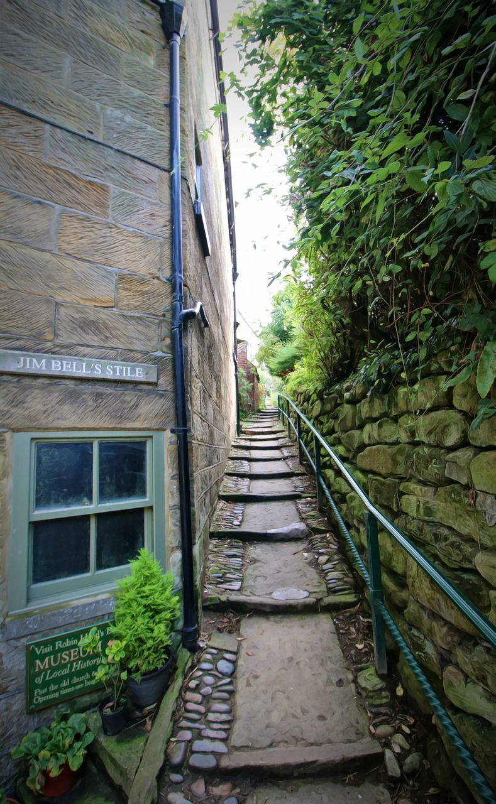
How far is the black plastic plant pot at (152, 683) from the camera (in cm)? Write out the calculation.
Edge pixels: (126, 691), (171, 668)
Real span ≈ 25.1 cm
Span in pixels = √((171 − 126)² + (691 − 668)²) = 51 px
Focal length ≈ 330 px
Depth = focal length × real span / span in pixels = 330 × 25.1 / 51 = 162.4 cm
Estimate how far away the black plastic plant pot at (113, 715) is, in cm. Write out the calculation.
Edge pixels: (110, 699), (110, 736)
Real span ≈ 17.4 cm
Span in pixels = 736 − 699 = 37 px
Depth = focal length × real span / span in pixels = 330 × 17.4 / 37 = 155.2 cm
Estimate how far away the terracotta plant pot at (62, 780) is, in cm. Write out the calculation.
Edge pixels: (65, 764), (65, 795)
Real span ≈ 13.1 cm
Span in pixels = 795 − 764 = 31 px
Depth = focal length × real span / span in pixels = 330 × 13.1 / 31 = 139.5 cm
